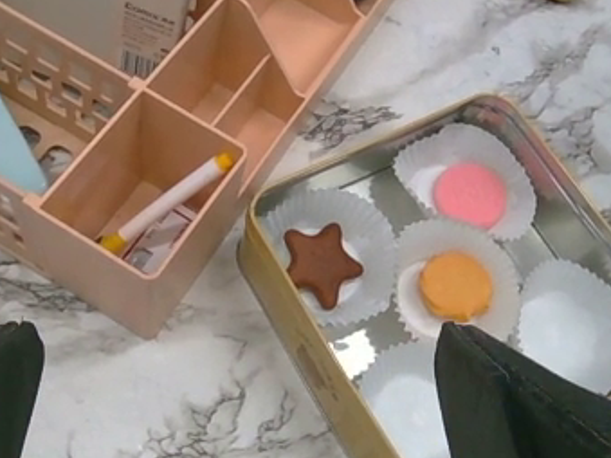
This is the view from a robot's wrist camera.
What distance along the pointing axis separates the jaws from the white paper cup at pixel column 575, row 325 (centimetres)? 15.1 centimetres
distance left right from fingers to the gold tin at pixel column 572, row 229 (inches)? right 7.3 inches
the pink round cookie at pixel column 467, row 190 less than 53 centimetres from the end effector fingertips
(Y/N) Y
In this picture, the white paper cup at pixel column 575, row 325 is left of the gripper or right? right
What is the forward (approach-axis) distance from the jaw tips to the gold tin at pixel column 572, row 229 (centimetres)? 19.3 centimetres
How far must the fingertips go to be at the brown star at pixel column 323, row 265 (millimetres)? 256 millimetres
